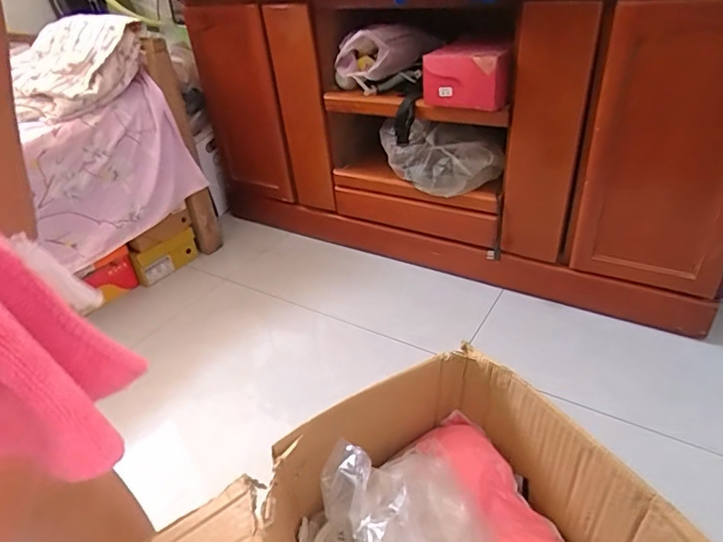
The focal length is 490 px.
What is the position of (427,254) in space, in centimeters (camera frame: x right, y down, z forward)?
(20.2, -5.2, 150.1)

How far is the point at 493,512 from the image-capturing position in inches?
20.72

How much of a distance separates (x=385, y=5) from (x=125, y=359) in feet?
4.006

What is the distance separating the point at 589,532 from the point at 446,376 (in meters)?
0.204

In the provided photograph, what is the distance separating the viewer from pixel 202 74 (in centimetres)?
157.7

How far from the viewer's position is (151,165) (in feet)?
4.623

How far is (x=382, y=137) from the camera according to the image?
1379mm

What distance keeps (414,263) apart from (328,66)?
62.7cm

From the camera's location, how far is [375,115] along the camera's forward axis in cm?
134.6

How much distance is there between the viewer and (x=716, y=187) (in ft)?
3.506

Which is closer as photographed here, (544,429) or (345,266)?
(544,429)

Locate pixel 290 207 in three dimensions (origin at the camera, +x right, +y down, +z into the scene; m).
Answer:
(-0.247, -0.219, 1.704)

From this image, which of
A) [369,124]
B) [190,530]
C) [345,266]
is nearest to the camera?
[190,530]

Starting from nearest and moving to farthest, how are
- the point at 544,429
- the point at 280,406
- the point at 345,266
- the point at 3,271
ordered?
the point at 3,271 → the point at 544,429 → the point at 345,266 → the point at 280,406

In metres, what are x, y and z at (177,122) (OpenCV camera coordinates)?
(-0.537, -0.434, 1.434)

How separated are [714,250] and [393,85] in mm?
880

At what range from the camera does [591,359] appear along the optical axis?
1.274m

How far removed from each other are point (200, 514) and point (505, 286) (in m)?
1.150

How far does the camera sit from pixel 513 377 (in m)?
0.515

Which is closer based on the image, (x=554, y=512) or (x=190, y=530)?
(x=190, y=530)

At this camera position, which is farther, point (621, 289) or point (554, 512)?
point (621, 289)

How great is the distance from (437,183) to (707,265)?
66.0 centimetres

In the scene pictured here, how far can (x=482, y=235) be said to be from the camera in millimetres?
1361
